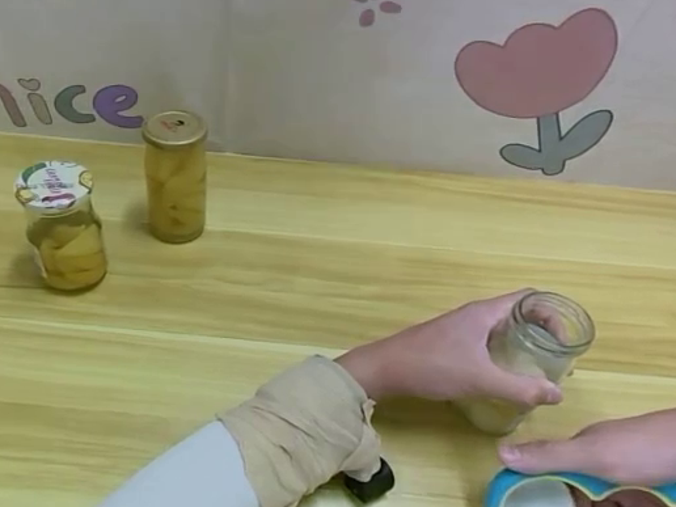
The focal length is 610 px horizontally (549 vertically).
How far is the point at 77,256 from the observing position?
1.612 ft

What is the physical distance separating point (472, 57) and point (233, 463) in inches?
17.70

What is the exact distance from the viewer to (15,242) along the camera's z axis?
0.558 metres

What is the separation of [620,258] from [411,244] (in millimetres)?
211

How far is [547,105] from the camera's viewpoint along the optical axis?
646mm

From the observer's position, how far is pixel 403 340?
17.79 inches

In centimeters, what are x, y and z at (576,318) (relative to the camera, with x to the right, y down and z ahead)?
(15.3, 4.6, 42.6)

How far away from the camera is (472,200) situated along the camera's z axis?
0.686 metres

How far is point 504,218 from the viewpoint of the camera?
2.209 ft

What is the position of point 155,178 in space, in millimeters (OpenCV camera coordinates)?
(-162, -74, 522)

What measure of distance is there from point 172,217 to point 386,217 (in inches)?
8.86

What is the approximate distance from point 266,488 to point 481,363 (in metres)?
0.166

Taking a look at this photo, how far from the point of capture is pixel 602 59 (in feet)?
1.991

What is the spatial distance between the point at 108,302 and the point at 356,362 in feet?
0.758

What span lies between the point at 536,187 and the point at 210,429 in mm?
502

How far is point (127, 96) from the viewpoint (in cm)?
61.6

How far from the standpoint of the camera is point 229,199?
62.3cm

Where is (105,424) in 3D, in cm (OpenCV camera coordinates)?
(-17.5, 14.3, 45.2)
